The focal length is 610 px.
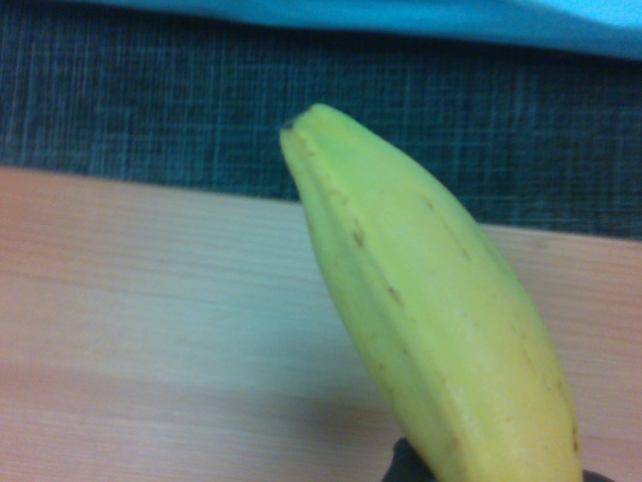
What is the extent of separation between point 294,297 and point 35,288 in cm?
9.4

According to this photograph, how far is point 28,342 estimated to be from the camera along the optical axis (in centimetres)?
22.2

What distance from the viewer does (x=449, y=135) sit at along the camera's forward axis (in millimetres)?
219

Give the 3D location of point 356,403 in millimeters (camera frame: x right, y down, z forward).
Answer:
(12, 58, 210)

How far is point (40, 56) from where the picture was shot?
234 mm

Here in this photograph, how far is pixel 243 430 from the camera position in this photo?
0.21 meters

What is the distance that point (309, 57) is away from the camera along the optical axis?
0.742ft

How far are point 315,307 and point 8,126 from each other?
13.4 centimetres

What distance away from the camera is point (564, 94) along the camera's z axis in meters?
0.22

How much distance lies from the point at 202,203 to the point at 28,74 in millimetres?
85

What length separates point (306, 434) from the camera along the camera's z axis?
0.21 metres

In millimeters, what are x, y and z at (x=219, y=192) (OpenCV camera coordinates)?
(-38, -16, 222)

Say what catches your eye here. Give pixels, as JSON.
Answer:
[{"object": "banana", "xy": [432, 331]}]

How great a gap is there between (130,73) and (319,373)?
0.430 feet

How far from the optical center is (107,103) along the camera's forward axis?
230 mm
